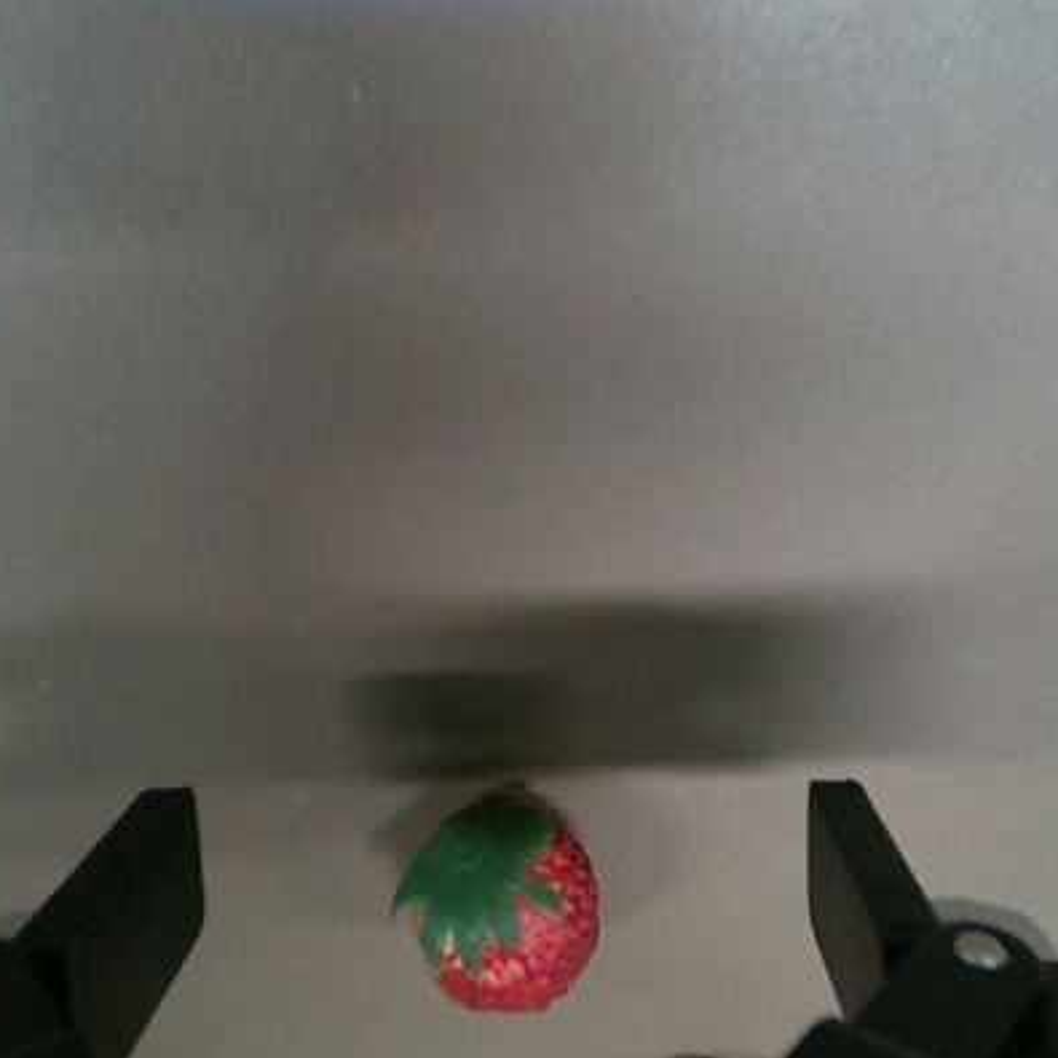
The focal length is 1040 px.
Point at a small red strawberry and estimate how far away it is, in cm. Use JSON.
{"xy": [499, 893], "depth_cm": 16.1}
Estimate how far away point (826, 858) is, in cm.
13.7
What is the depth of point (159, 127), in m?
0.139
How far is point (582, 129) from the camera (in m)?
0.140
